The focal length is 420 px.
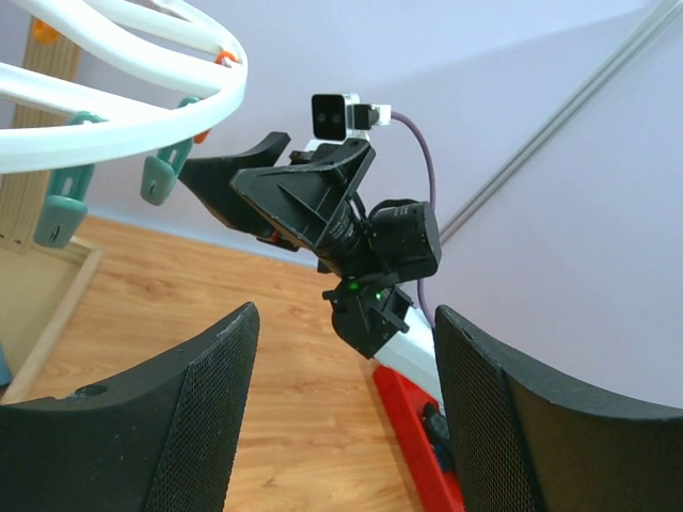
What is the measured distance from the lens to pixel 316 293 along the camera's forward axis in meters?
1.009

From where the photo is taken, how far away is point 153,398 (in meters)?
0.071

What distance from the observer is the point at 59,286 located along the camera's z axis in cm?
63.0

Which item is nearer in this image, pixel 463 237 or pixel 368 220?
pixel 368 220

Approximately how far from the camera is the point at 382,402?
34.85 inches

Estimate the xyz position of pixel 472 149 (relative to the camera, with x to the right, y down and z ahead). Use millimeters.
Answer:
(290, -257, 977)

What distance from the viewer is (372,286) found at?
407mm

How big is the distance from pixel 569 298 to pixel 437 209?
1.257 feet

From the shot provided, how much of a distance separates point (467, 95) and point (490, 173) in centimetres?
25.8

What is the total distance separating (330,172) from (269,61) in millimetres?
467

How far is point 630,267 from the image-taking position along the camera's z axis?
0.826 metres

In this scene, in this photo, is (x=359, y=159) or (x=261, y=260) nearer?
(x=359, y=159)

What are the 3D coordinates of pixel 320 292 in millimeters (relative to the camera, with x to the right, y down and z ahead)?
(-69, 82, 1022)

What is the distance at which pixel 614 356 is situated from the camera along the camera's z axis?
822mm

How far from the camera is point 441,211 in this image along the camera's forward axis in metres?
1.111

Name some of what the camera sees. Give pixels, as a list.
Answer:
- ring (116, 75)

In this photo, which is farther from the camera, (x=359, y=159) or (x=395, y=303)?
(x=395, y=303)

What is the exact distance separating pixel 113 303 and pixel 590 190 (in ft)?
3.185
